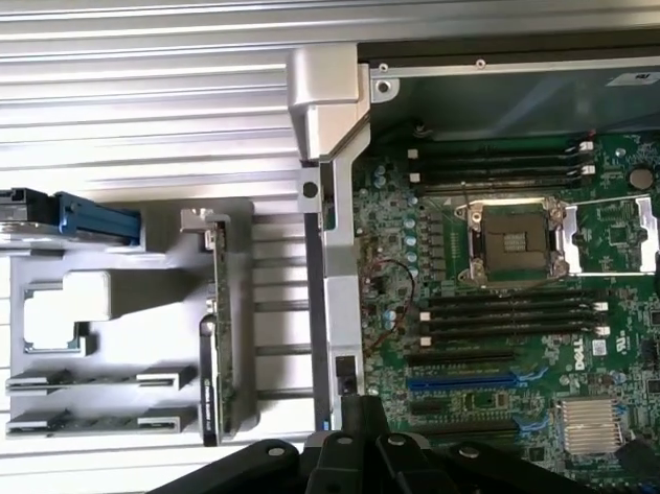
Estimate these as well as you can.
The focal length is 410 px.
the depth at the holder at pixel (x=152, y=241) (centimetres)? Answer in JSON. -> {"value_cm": 34.3}
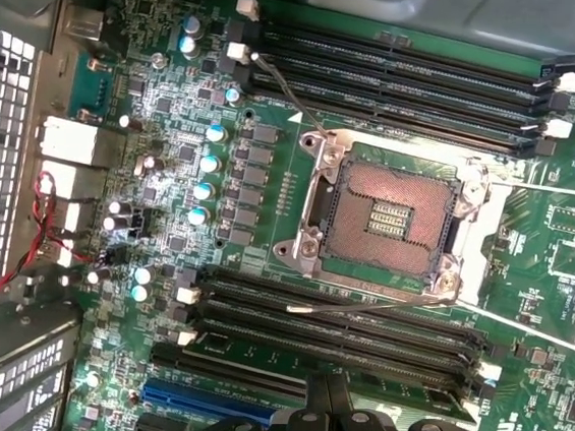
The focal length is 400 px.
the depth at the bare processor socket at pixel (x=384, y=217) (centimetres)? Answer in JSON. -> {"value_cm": 19.9}
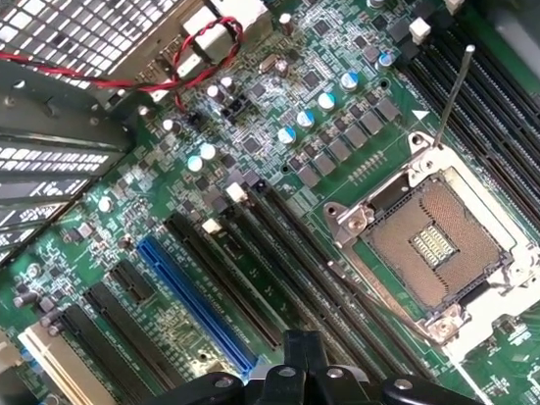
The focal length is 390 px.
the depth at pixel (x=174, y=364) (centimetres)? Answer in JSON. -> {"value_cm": 21.9}
